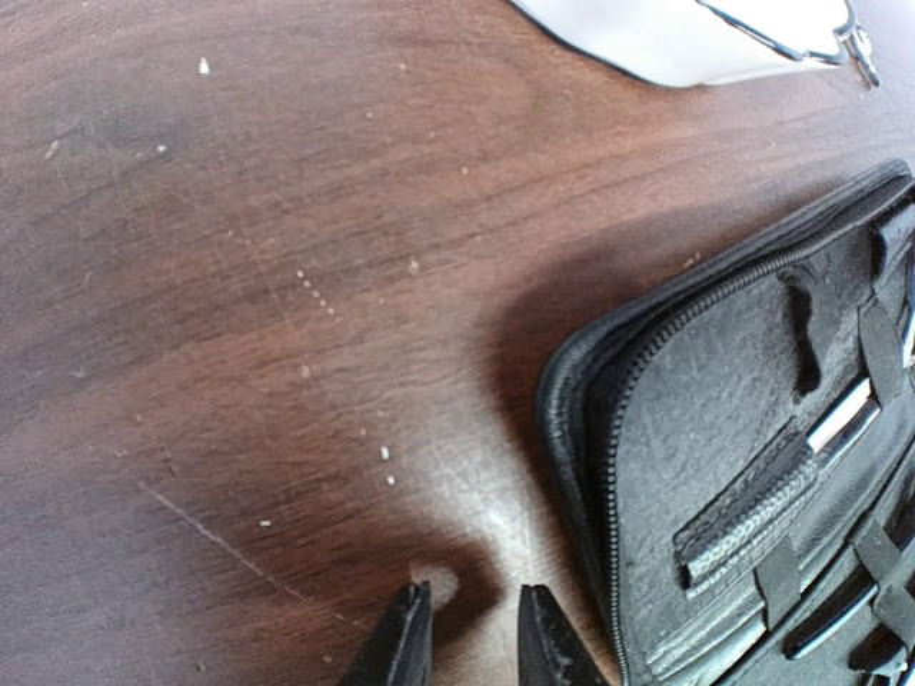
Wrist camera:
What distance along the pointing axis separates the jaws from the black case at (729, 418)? 27 mm ahead.
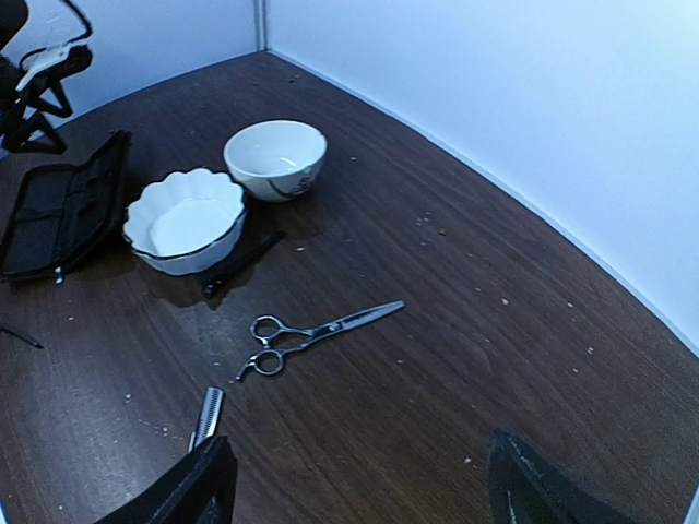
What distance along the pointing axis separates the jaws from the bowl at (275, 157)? 396 mm ahead.
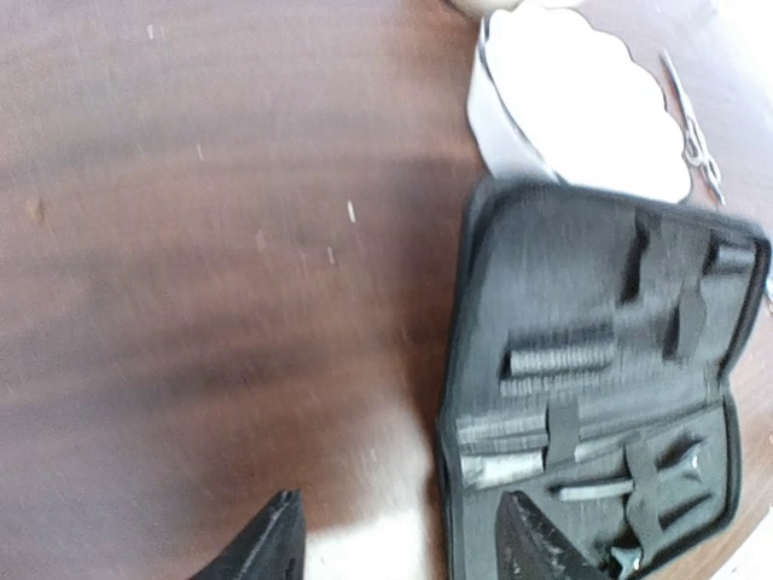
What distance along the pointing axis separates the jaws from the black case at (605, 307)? 76 mm ahead.
